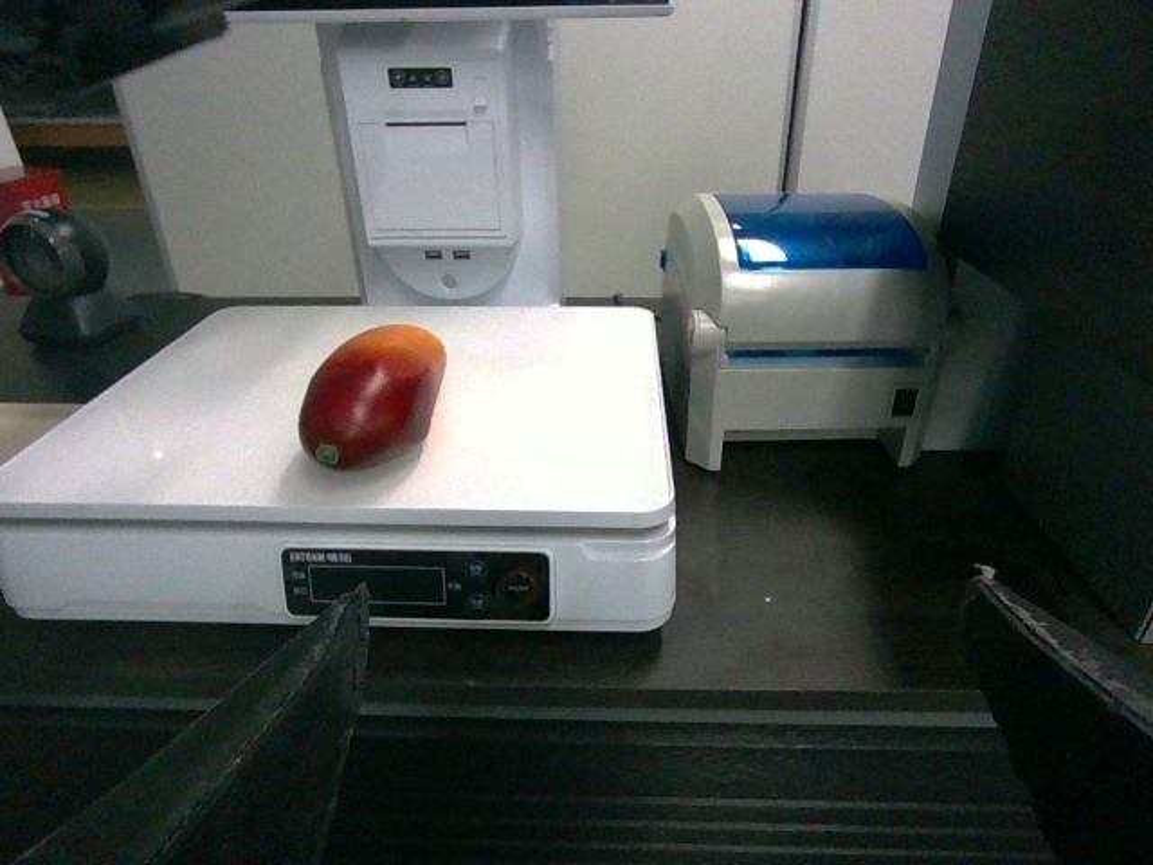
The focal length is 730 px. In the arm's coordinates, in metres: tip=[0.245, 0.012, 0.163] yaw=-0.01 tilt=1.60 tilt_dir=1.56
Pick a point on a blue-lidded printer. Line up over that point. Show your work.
Blue-lidded printer: at (811, 325)
Where the gripper would land: below the image
Error right in the image ≈ 0.128 m
Error up in the image ≈ 0.372 m
Image right, in the arm's axes = (cos(yaw), sin(yaw)) = (cos(-0.01), sin(-0.01)) = (1.000, -0.010)
Image up, in the arm's axes = (-sin(yaw), cos(yaw)) = (0.010, 1.000)
Move = error right * image right + error up * image up = 0.128 * (1.000, -0.010) + 0.372 * (0.010, 1.000) = (0.132, 0.371) m
Target = tip + move = (0.245, 0.012) + (0.132, 0.371) = (0.377, 0.383) m
Length of the move = sqrt(0.132^2 + 0.371^2) = 0.394 m
Lined up to begin with (within 0.02 m)? 0.394 >= 0.02, so no
